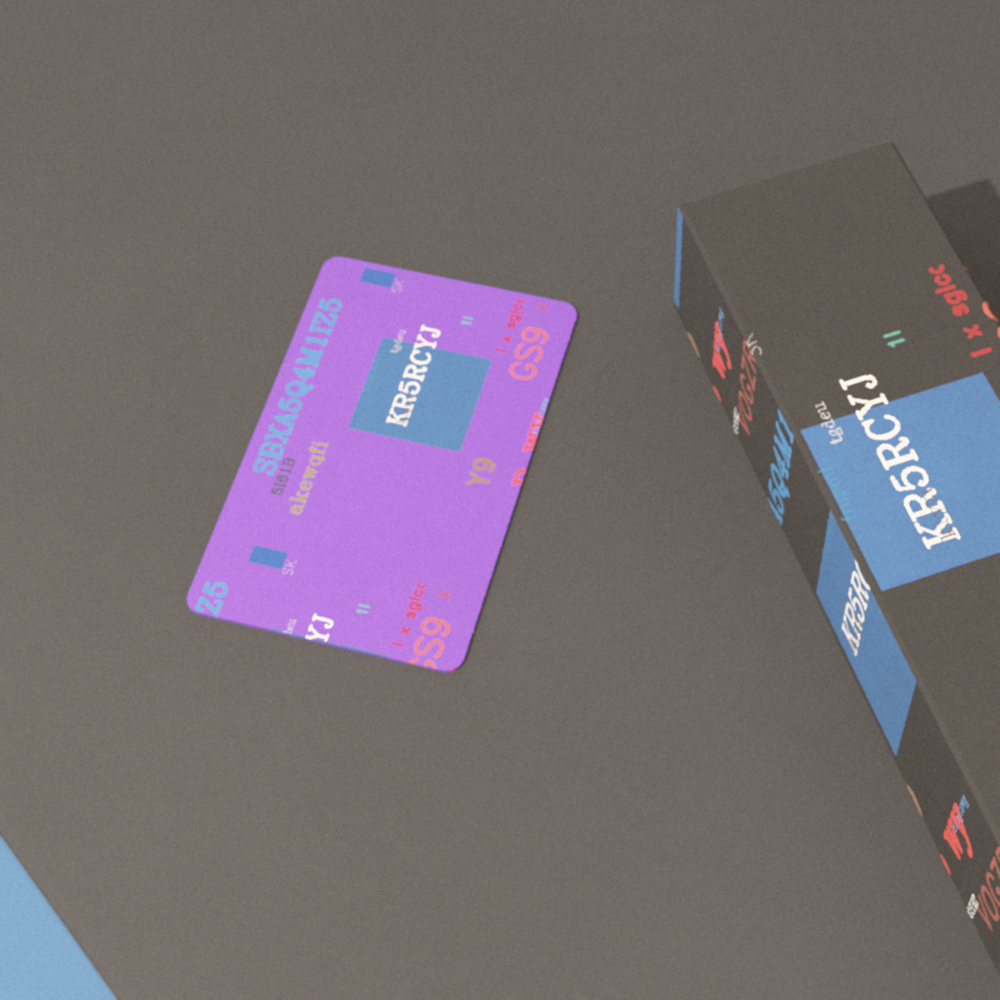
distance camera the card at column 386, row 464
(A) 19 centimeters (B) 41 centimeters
B

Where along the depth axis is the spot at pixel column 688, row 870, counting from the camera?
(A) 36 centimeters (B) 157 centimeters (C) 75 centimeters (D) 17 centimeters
A

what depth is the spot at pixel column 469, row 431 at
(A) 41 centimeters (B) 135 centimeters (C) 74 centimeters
A

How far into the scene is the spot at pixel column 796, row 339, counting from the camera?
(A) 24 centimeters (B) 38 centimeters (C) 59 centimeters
B

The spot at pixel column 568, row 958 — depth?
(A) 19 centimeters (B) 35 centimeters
B

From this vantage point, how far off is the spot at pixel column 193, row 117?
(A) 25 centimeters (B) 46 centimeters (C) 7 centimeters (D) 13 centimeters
B

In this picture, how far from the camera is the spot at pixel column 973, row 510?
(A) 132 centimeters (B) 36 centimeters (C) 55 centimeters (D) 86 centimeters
B

